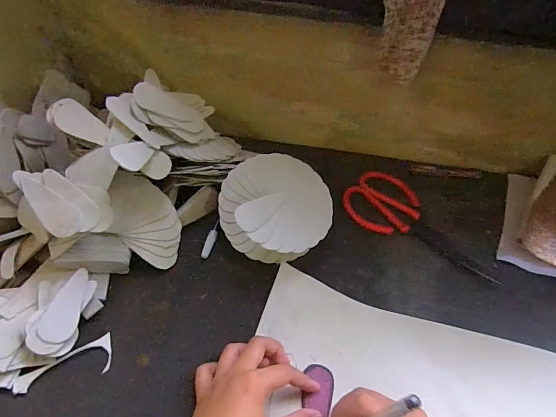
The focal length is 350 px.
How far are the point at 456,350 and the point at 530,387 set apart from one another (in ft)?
0.228

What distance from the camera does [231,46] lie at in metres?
0.462

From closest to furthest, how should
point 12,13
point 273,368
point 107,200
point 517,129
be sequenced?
point 273,368 < point 107,200 < point 12,13 < point 517,129

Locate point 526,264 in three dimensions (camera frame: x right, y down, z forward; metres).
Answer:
(0.299, 0.068, 0.426)

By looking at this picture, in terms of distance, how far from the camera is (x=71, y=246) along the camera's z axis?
351mm

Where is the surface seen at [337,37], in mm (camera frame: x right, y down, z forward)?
(73, -209, 428)

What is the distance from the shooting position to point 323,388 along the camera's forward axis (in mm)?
342

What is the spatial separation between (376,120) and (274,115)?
5.64 inches

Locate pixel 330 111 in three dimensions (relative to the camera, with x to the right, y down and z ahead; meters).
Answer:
(0.073, -0.136, 0.491)

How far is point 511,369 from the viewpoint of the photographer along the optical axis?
0.351 metres

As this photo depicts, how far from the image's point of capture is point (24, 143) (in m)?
0.383

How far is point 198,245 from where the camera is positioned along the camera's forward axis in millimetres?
424

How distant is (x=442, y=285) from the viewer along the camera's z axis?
1.354 ft

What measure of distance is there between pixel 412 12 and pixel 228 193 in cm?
28.1

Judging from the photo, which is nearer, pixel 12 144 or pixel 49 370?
pixel 49 370

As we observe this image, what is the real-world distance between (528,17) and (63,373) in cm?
58.0

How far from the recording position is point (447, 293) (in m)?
0.408

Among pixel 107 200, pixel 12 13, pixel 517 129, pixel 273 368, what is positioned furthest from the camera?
pixel 517 129

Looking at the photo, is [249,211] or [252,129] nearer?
[249,211]

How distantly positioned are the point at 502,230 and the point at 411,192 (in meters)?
0.123

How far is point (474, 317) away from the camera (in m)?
0.392

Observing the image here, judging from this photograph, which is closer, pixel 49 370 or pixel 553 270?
pixel 49 370

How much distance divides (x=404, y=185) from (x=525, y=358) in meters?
0.236
